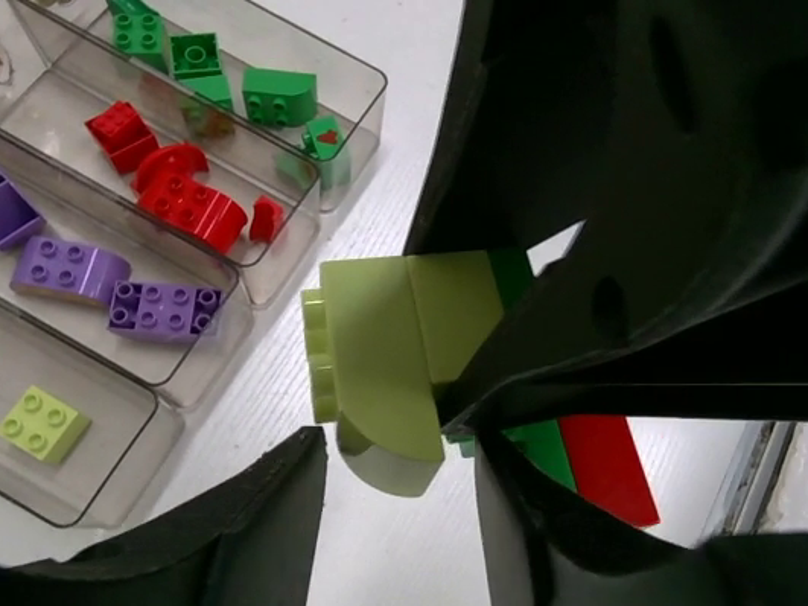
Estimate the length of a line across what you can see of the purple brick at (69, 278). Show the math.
Physical size ≈ 3.4 cm
Endpoints: (66, 298), (77, 243)
Size in the image = √((77 - 66)² + (298 - 243)²) = 56 px
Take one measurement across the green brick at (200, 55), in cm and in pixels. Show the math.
Physical size ≈ 3.2 cm
Endpoints: (170, 59), (217, 53)
Size in the image = √((217 - 170)² + (59 - 53)²) = 47 px
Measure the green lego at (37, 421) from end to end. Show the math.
Physical size ≈ 3.7 cm
Endpoints: (15, 407), (73, 446)
Size in the image = √((73 - 15)² + (446 - 407)²) = 70 px
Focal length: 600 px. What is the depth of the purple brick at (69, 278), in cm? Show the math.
Distance from the camera = focal length × physical size / size in the image = 600 × 3.4 / 56 = 36.4 cm
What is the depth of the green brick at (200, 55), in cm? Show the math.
Distance from the camera = focal length × physical size / size in the image = 600 × 3.2 / 47 = 40.9 cm
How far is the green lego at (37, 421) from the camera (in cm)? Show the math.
Distance from the camera = focal length × physical size / size in the image = 600 × 3.7 / 70 = 31.7 cm
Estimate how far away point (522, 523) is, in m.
0.086
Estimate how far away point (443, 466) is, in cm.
37.0
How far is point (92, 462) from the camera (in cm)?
34.4
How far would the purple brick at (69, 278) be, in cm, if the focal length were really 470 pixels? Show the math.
Distance from the camera = focal length × physical size / size in the image = 470 × 3.4 / 56 = 28.5 cm
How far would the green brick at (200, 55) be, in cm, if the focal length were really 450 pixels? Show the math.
Distance from the camera = focal length × physical size / size in the image = 450 × 3.2 / 47 = 30.6 cm
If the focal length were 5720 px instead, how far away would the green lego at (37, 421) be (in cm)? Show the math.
Distance from the camera = focal length × physical size / size in the image = 5720 × 3.7 / 70 = 302.3 cm
